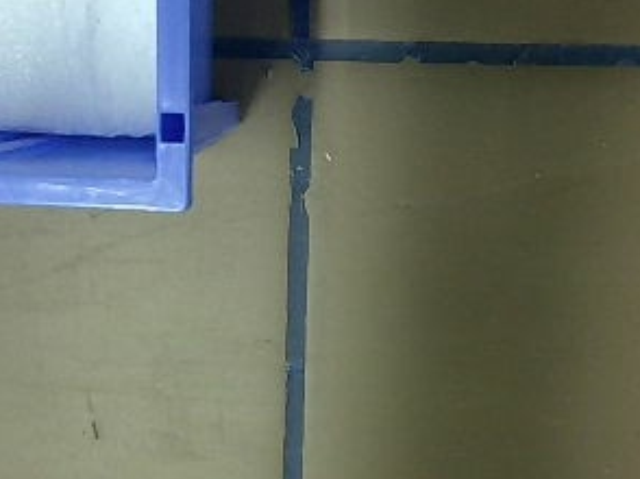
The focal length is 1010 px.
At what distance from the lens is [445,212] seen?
49.3cm

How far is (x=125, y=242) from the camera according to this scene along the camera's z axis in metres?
0.501

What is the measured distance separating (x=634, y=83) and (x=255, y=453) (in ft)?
0.855

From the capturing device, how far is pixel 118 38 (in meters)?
0.454

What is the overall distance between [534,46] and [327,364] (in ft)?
0.603

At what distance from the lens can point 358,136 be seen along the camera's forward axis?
1.603 feet

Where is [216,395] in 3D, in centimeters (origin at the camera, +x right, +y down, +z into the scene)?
(-5.3, 7.9, 51.2)

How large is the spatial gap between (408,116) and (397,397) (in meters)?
0.141

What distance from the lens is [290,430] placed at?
513mm

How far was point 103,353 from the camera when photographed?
51.0 centimetres

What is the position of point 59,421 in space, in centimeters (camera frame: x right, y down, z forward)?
(-13.4, 9.4, 51.7)

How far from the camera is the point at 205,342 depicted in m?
0.508

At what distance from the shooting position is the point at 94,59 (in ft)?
1.494

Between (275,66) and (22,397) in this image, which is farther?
(22,397)

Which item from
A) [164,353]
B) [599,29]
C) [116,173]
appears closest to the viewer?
[116,173]

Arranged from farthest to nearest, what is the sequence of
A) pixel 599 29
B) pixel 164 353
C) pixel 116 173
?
pixel 164 353 → pixel 599 29 → pixel 116 173

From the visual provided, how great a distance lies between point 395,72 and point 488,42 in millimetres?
46

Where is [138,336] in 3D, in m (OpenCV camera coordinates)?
(-0.092, 0.049, 0.508)

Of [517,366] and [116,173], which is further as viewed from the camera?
[517,366]

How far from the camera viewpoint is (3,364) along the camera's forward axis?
0.513 m

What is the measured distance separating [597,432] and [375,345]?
0.396 ft

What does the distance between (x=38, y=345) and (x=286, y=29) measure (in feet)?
0.660

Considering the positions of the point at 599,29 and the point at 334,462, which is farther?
the point at 334,462
